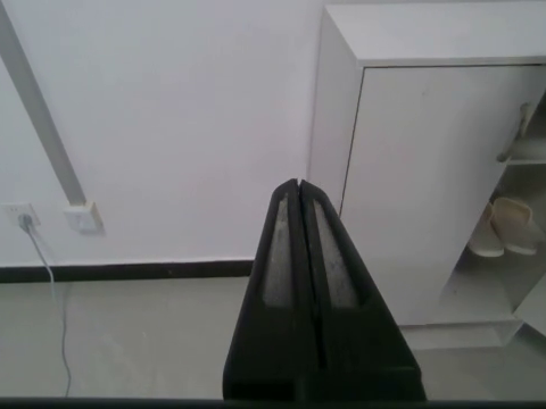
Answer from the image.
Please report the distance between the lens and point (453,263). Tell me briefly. In this image, the depth of point (453,263) is roughly 62.7 cm.
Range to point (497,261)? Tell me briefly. Point (497,261) has a depth from the camera of 85.7 cm.
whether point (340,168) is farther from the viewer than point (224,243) no
